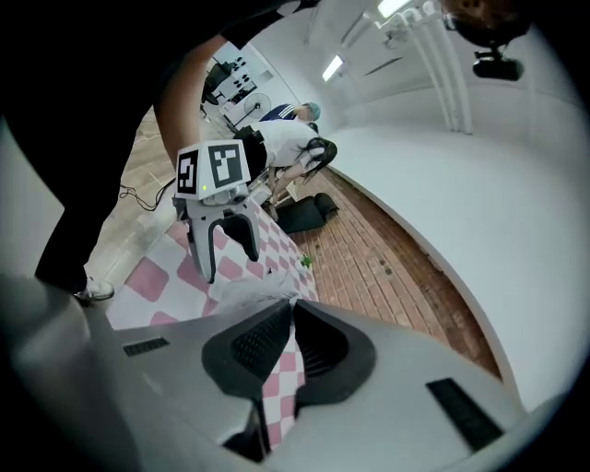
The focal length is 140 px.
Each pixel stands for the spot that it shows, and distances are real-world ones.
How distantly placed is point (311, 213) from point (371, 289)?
838mm

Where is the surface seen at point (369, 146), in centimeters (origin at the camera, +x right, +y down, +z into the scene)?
(100.0, -118.2, 159.1)

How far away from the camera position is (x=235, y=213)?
0.214 meters

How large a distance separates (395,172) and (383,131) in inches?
54.66

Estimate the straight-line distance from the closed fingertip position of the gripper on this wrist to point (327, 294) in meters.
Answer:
0.807

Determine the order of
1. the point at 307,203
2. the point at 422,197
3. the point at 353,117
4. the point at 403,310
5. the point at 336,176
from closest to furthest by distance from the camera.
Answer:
the point at 403,310, the point at 422,197, the point at 307,203, the point at 336,176, the point at 353,117

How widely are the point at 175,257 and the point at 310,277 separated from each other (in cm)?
76.7

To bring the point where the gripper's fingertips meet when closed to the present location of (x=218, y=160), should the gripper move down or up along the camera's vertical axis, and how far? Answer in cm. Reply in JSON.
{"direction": "up", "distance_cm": 13.9}

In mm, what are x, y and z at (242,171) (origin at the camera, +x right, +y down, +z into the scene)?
(-76, -87, 183)

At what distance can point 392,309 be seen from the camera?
55.0cm

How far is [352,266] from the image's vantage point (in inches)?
33.20

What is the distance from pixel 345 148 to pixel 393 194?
5.247 feet

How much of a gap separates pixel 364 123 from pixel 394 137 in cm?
175.2

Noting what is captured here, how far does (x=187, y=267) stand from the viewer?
0.264 metres

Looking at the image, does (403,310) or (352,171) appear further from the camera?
(352,171)

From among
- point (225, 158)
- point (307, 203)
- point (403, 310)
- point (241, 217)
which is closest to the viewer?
point (225, 158)

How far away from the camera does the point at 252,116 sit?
11.104 ft

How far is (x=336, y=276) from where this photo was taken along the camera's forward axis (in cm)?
86.9

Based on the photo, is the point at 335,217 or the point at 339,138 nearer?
the point at 335,217

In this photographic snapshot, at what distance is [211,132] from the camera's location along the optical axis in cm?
225.7

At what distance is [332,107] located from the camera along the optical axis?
3.323 m

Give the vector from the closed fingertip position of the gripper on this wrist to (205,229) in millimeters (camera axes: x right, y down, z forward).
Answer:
(-117, -58, 64)

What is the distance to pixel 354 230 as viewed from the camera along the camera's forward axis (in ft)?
3.400

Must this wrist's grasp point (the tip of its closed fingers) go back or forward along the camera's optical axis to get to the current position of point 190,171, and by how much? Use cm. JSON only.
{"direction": "forward", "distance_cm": 2.7}

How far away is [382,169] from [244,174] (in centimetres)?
137.0

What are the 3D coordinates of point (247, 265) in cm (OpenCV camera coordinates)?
(-16.4, 11.4, 45.1)

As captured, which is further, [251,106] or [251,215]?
[251,106]
